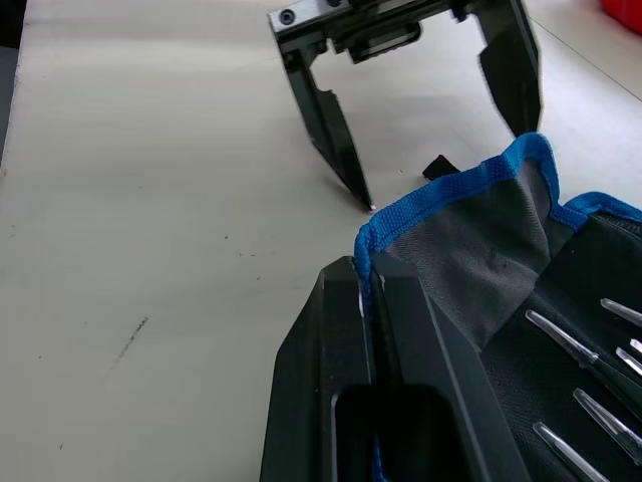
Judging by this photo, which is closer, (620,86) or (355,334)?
(355,334)

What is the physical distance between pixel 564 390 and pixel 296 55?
15.5cm

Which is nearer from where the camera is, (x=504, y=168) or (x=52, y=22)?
(x=504, y=168)

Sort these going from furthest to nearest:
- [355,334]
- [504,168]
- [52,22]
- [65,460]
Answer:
[52,22] > [504,168] > [65,460] > [355,334]

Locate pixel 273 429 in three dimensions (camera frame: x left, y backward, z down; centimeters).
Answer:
(0.7, -5.8, 2.8)

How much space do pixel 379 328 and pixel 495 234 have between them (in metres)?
0.085

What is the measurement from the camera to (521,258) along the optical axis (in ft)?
0.446

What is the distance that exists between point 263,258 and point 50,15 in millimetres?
227

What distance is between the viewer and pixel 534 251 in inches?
5.37

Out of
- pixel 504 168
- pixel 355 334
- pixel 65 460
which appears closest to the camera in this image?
pixel 355 334

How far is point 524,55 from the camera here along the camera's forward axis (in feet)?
0.535

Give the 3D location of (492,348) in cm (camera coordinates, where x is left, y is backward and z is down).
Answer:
(-5.2, -11.7, 3.4)

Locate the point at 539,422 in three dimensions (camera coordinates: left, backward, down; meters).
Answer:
(-0.063, -0.111, 0.053)

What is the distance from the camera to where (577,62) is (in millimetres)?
305

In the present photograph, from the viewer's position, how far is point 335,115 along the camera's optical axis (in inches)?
6.47

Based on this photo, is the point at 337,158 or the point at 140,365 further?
the point at 337,158

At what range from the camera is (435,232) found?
5.37 inches

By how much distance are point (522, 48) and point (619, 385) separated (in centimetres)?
13.4

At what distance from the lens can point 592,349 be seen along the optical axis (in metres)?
0.125

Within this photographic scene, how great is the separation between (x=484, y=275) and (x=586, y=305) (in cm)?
4.1

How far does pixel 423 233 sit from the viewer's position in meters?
0.136

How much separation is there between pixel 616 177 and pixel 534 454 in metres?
0.159

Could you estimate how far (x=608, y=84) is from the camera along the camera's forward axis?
0.290m
